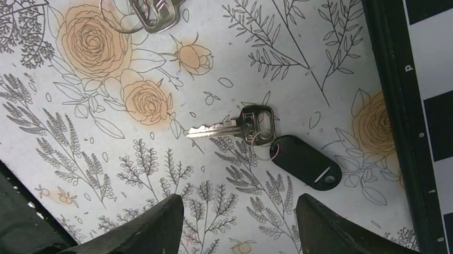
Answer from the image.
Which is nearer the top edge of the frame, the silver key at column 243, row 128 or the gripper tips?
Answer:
The silver key at column 243, row 128 is closer to the top edge than the gripper tips.
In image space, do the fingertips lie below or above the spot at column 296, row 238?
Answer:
The fingertips appear above the spot at column 296, row 238 in the photo.
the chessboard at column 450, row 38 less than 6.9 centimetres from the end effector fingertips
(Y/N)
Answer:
N
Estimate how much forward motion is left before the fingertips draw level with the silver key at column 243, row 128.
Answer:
Close to 4.8 centimetres.
